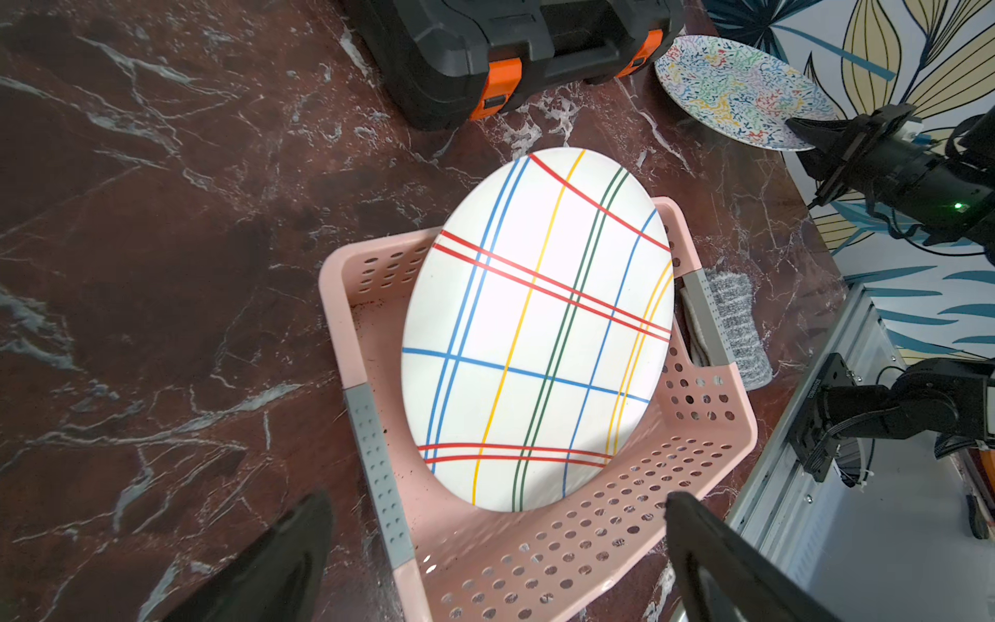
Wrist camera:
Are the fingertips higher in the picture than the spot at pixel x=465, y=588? yes
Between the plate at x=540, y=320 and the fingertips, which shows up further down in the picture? the fingertips
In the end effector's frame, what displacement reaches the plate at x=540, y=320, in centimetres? 3.2 centimetres to the right / 3.3 centimetres down / 16.0 centimetres forward
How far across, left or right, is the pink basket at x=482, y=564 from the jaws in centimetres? 1.0 centimetres to the left
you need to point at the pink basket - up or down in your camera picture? down
